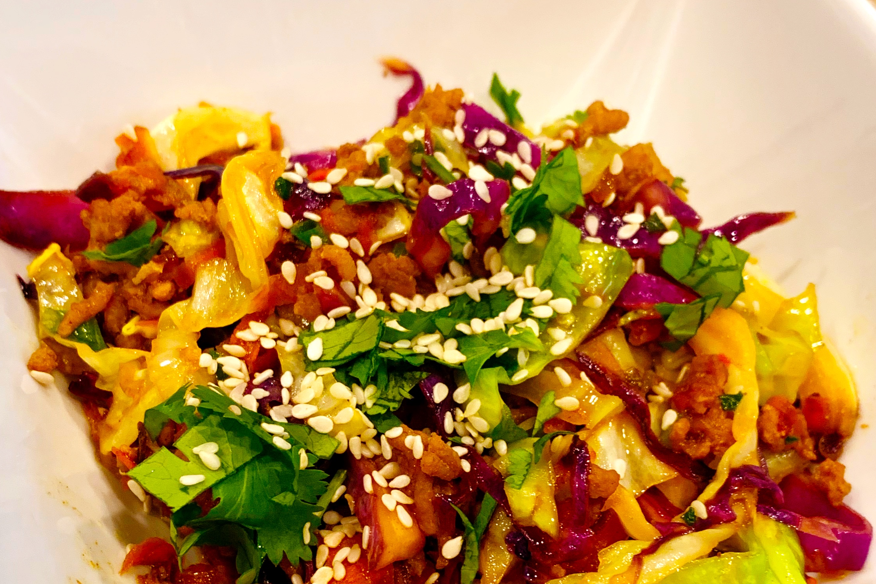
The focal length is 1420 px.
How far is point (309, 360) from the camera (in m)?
0.239
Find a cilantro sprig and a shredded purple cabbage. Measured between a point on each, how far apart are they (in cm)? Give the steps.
Cilantro sprig: pixel (701, 278), depth ≈ 25.5 cm
Shredded purple cabbage: pixel (802, 515), depth ≈ 24.4 cm
Difference in the image plane ≈ 4.3 cm
Depth difference = 25.5 − 24.4 = 1.1 cm
Total distance = √(difference in the image plane² + depth difference²) = √(4.3² + 1.1²) = 4.4 cm
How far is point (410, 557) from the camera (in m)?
0.231
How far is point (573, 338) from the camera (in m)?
0.245
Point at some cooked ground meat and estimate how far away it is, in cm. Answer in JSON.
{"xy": [702, 434], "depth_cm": 24.0}
